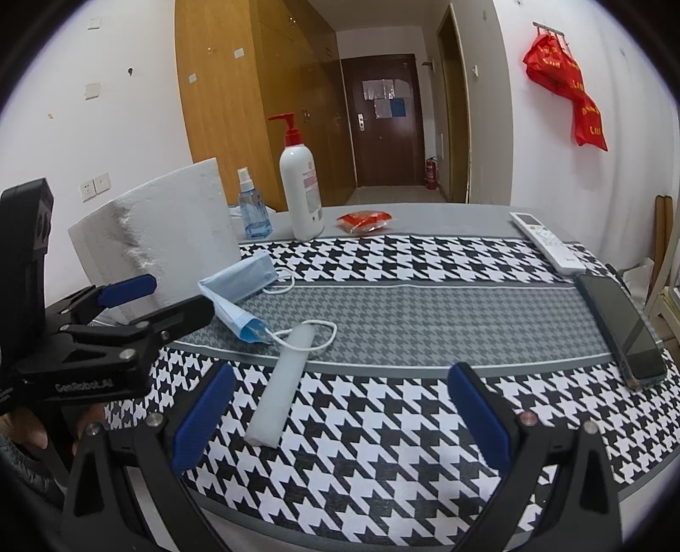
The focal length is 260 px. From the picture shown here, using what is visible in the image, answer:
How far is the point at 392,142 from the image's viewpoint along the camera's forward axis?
3.224m

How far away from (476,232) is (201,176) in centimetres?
39.4

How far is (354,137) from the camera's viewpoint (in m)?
3.292

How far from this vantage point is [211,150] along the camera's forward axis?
1.314m

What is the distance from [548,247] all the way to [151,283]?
454mm

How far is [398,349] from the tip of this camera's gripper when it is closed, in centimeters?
8.4

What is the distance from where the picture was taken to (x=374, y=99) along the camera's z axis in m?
2.900

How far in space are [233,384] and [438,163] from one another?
3685 millimetres

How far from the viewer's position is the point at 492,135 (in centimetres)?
112.0

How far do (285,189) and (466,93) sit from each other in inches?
76.69

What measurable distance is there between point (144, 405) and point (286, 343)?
5.98 inches

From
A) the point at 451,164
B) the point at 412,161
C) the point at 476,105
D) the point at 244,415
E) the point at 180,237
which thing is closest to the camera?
the point at 244,415

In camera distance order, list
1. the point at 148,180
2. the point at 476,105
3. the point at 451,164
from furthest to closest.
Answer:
the point at 451,164 > the point at 476,105 > the point at 148,180

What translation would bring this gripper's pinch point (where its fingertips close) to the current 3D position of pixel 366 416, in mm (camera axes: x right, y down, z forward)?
(16, 47, 26)

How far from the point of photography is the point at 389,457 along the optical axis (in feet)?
0.421

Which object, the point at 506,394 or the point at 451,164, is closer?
the point at 506,394

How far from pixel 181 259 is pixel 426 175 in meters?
3.684

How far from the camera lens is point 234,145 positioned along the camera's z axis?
1.281 metres

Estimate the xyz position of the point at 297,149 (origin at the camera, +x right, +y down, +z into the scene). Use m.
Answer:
(-0.061, -0.199, 0.332)

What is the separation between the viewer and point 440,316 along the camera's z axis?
0.222m

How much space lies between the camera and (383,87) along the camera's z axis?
9.064 ft

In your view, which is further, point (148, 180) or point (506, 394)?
point (148, 180)

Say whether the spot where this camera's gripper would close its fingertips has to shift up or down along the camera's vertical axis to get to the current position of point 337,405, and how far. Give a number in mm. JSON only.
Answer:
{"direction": "down", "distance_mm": 43}

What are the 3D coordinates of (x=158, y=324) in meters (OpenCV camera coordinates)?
(-0.092, 0.018, 0.108)

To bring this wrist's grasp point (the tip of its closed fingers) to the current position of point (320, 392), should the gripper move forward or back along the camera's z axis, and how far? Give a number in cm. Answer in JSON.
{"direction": "forward", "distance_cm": 4.7}

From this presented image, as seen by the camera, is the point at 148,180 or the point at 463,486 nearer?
the point at 463,486

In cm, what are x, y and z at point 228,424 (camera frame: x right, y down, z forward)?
(-8.1, 9.8, 15.7)
